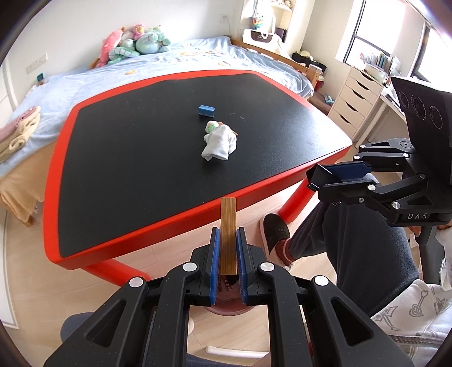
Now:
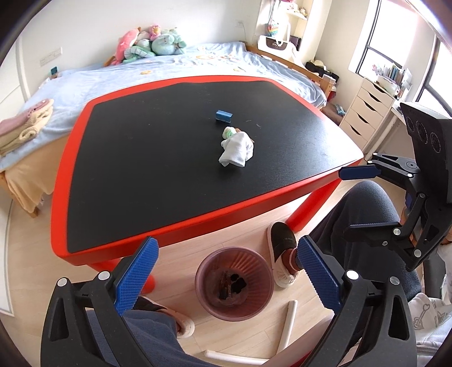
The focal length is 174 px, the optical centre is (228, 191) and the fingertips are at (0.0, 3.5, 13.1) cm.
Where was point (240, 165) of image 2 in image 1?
[223, 158]
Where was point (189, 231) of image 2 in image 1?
[177, 227]
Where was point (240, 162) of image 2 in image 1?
[223, 155]
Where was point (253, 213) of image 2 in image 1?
[241, 205]
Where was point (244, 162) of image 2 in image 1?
[227, 155]
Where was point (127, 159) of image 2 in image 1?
[113, 160]
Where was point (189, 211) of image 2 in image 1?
[174, 207]
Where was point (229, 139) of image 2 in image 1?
[211, 133]
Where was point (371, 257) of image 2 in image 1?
[366, 244]
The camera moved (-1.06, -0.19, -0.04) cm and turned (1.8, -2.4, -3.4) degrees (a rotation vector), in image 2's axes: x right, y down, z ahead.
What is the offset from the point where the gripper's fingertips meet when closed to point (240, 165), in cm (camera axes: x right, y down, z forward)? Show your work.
In image 1: (223, 158)
Lens distortion: small
Without the rotation = (223, 158) rotated by (-1.8, 2.4, 3.4) degrees = (232, 164)
Shift in x = 232 - 240 = -8 px, too small to triangulate
Depth by eye ≈ 25.6 cm
Right of the camera = (x - centre x) · depth / focal length = (240 - 228) · 25.6 / 174 = 1.8 cm
Down from the camera = (y - centre y) · depth / focal length = (165 - 191) · 25.6 / 174 = -3.8 cm
From the fingertips = (right, down, depth) - fingertips = (1.8, -3.8, 25.6) - (0.0, 3.5, 13.1) = (1.8, -7.3, 12.5) cm
Between the fingers? no
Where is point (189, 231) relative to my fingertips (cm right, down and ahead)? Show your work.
In image 1: (177, 227)
Lens distortion: small
Without the rotation = (177, 227) rotated by (-1.8, 2.4, 3.4) degrees = (182, 229)
Shift in x = 182 - 189 = -7 px, too small to triangulate
Depth by eye ≈ 21.6 cm
Right of the camera ≈ -4.9 cm
Down from the camera ≈ 5.2 cm
From the fingertips = (right, down, depth) - fingertips = (-4.9, 5.2, 21.6) - (0.0, 3.5, 13.1) = (-4.9, 1.7, 8.5) cm
Between the fingers? no
